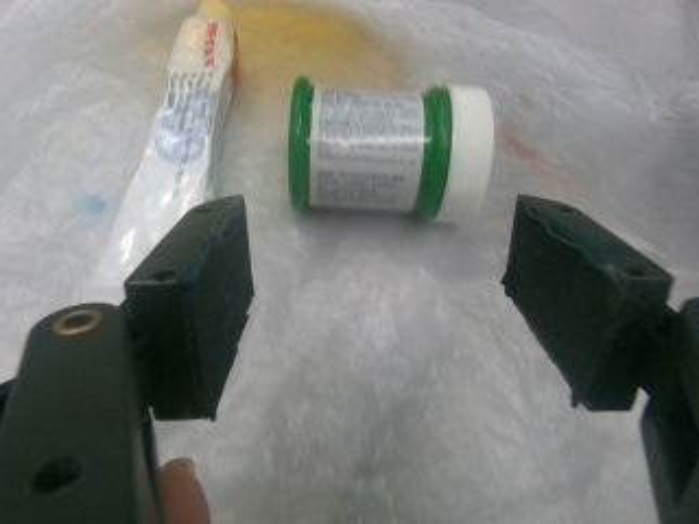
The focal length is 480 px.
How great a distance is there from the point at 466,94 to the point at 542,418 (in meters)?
0.088

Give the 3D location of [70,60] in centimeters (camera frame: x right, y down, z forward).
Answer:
(-10.5, -7.6, 18.0)

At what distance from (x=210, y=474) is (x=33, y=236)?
0.086 m

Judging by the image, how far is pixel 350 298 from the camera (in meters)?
0.134

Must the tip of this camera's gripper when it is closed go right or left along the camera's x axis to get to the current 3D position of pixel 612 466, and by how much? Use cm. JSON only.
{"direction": "right", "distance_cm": 5.8}

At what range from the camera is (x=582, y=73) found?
20.6 cm

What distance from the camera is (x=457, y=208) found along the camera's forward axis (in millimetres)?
135

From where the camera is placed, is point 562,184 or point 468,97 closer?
point 468,97

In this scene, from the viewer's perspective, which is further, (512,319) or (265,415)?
(512,319)

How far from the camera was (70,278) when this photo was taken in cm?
13.0

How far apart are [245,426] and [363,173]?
0.233 feet

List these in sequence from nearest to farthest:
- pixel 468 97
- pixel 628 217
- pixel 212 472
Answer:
pixel 212 472
pixel 468 97
pixel 628 217

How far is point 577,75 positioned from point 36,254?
0.217 metres

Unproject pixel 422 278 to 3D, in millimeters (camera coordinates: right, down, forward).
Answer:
(22, 5, 140)

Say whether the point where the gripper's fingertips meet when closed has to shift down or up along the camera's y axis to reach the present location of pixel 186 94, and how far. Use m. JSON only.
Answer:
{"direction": "up", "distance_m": 0.051}

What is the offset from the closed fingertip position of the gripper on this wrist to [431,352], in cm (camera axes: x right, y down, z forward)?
(1.6, 2.9, 2.0)

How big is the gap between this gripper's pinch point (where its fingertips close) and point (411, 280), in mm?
36

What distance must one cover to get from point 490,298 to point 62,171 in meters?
0.138

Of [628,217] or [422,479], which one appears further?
[628,217]

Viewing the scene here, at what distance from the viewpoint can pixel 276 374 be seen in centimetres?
12.0

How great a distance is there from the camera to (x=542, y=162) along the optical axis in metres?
0.173

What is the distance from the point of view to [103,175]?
0.493 feet

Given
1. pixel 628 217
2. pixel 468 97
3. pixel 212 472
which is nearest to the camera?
pixel 212 472

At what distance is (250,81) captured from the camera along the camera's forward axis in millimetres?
182

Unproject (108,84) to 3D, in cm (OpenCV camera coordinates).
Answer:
(-8.8, -6.5, 17.4)

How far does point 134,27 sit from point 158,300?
0.556ft

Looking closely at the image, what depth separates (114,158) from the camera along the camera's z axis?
0.155 m
